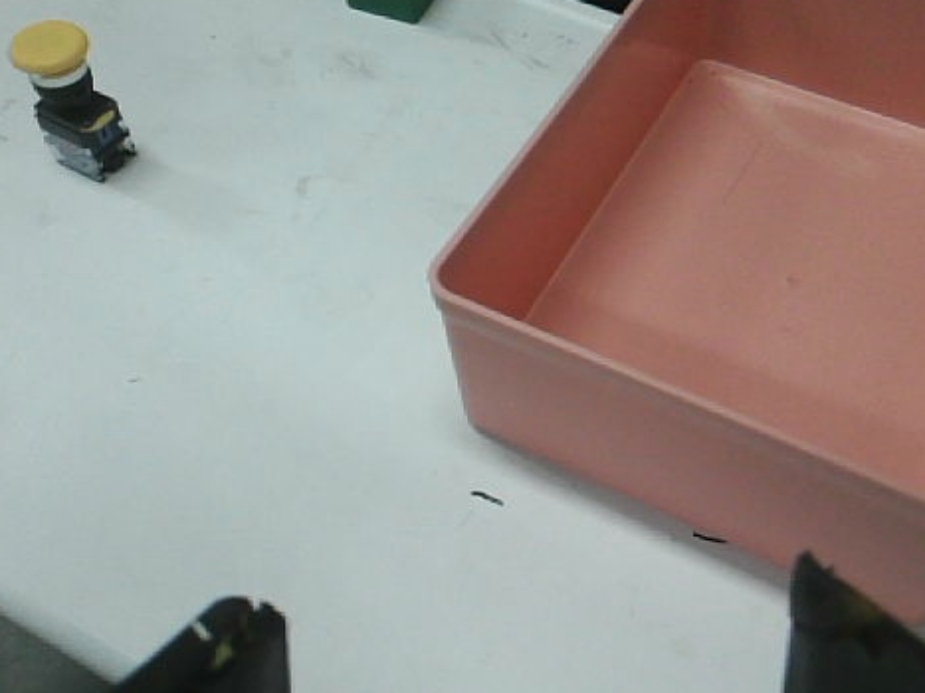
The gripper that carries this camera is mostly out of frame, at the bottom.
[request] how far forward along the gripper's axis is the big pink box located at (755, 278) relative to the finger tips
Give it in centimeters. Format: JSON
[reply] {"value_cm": 39.2}
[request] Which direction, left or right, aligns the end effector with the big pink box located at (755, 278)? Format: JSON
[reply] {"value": "right"}
